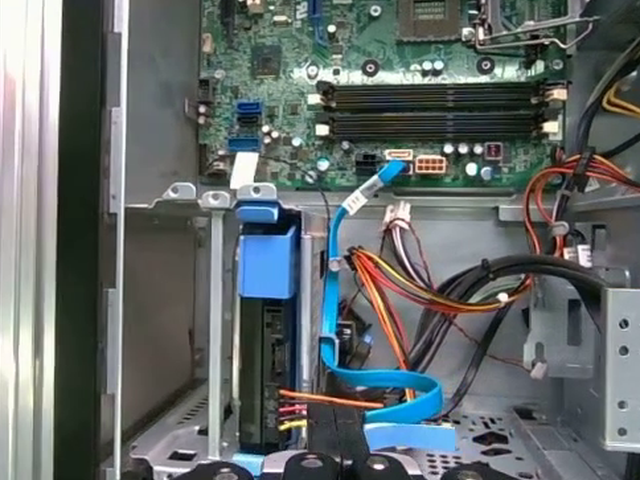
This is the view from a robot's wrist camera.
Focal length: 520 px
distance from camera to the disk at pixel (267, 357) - 22 centimetres
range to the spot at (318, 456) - 12 centimetres
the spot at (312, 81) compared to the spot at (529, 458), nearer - The spot at (529, 458)
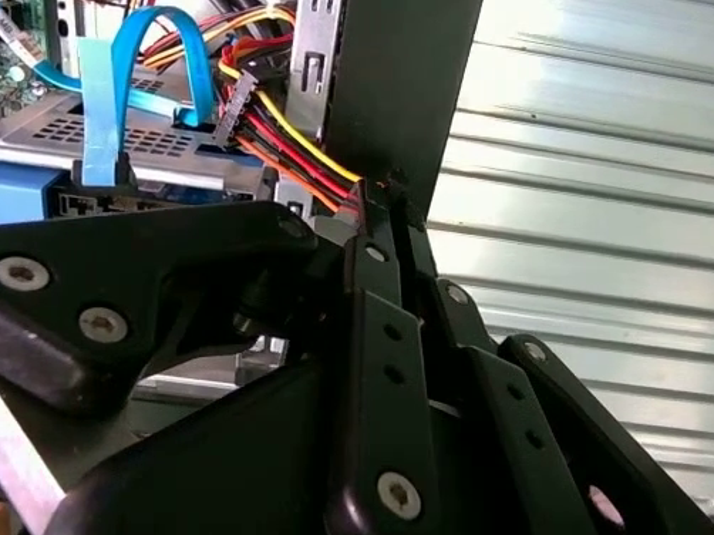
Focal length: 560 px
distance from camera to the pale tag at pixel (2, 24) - 24 centimetres
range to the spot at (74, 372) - 6 centimetres
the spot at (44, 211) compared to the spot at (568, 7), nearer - The spot at (44, 211)
